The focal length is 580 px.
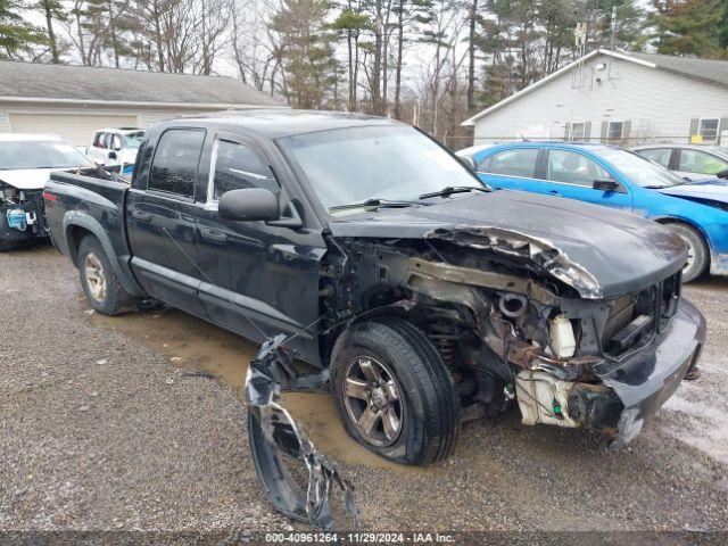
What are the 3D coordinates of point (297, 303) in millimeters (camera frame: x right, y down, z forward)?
(-396, 179, 3451)

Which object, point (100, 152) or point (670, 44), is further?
point (670, 44)

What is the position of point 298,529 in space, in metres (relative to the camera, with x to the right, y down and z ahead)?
(-0.30, 1.18, 2.68)

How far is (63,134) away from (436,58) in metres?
27.2

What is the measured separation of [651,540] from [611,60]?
25798 millimetres

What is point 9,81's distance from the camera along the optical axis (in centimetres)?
2042

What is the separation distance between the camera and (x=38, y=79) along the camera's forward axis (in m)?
21.5

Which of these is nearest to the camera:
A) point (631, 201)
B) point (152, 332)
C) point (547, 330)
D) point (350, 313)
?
point (547, 330)

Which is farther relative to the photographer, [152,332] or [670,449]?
[152,332]

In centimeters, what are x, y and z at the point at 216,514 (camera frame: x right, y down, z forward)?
(-71, 116, 279)

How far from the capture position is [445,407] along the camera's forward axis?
9.42 ft

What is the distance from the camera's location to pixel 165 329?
5371 mm

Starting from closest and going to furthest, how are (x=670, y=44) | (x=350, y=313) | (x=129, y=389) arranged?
(x=350, y=313)
(x=129, y=389)
(x=670, y=44)

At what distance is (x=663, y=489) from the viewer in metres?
2.95

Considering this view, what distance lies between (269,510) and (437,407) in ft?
3.14

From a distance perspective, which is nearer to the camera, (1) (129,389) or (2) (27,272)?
(1) (129,389)

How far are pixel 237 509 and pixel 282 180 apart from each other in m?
1.84

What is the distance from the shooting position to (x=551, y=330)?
103 inches

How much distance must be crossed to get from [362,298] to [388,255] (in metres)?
0.31

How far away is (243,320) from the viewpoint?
3938mm

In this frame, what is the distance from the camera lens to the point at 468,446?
11.1 feet

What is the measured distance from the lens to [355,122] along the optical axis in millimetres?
4215

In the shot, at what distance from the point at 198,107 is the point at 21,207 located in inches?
652
